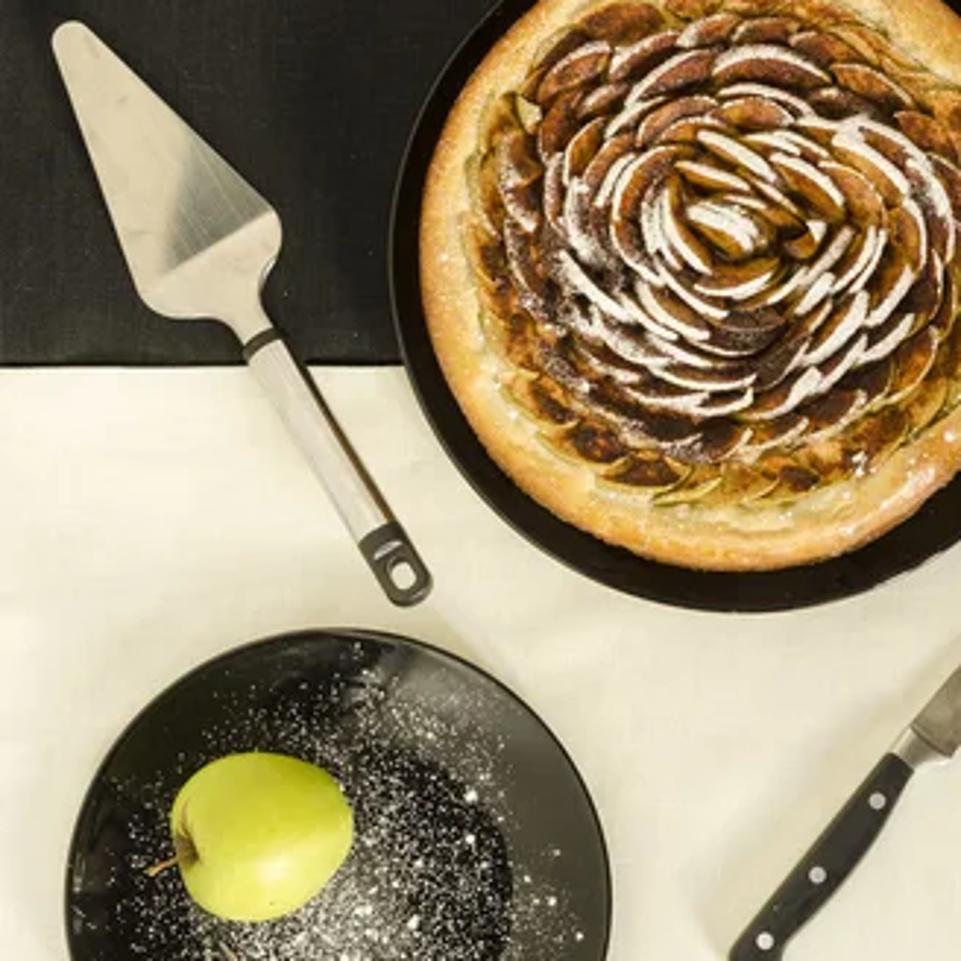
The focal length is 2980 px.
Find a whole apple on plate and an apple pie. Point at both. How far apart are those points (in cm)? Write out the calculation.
Whole apple on plate: at (259, 833), depth ≈ 108.4 cm
Apple pie: at (733, 247), depth ≈ 109.1 cm
Offset in the image plane ≈ 27.5 cm
Depth offset = 109.1 - 108.4 = 0.7 cm
Distance = √(offset in the image plane² + depth offset²) = √(27.5² + 0.7²) = 27.5 cm
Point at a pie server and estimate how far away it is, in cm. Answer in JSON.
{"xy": [218, 273], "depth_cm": 114.2}
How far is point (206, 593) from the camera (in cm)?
115.8
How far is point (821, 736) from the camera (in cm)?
115.8
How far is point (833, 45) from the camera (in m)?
1.099
